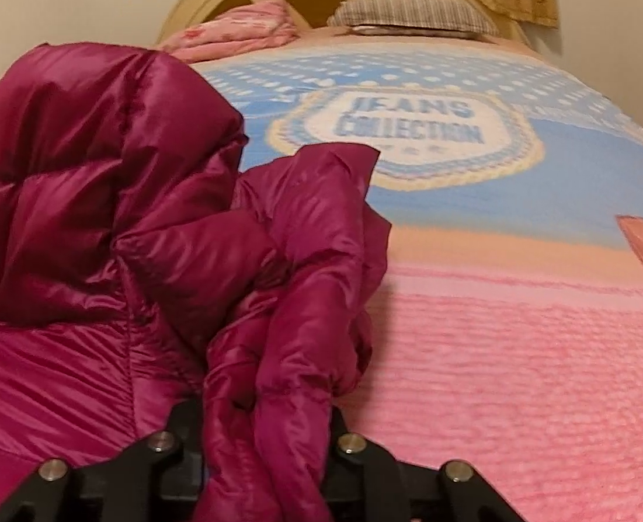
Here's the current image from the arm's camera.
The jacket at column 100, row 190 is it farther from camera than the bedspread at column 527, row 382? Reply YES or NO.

NO.

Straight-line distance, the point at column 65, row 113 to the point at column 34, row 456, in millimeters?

Approximately 120 mm.

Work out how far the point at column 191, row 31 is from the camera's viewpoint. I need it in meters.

Approximately 1.117 m.

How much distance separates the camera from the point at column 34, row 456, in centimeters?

Approximately 7.1 cm.

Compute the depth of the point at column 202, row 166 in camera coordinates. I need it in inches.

Approximately 4.5 in.

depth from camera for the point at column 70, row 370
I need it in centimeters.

Approximately 9.7 cm.

